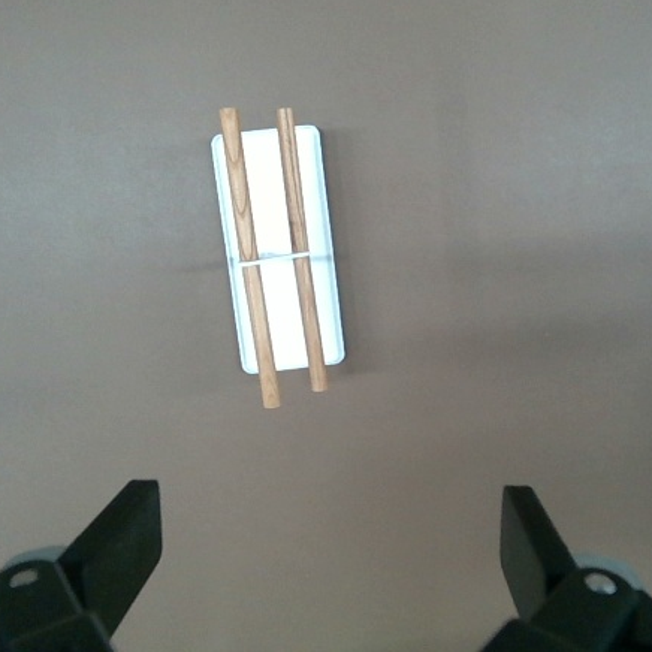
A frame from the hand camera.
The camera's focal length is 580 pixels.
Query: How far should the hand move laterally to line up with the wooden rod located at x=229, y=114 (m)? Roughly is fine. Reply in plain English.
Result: The lateral shift required before the jaws line up with the wooden rod located at x=229, y=114 is 0.10 m left.
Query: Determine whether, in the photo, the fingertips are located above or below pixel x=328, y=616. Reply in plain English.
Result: The fingertips appear above pixel x=328, y=616 in the photo.
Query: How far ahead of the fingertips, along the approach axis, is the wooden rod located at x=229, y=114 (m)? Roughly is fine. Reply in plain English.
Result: The remaining forward travel before the fingers are even with the wooden rod located at x=229, y=114 is 0.30 m.
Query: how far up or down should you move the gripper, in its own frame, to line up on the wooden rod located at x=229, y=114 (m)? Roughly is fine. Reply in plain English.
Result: The up/down move of the end effector in its own frame that lines it up with the wooden rod located at x=229, y=114 is 0.18 m up.
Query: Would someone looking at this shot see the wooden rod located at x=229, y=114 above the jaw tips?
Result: Yes.
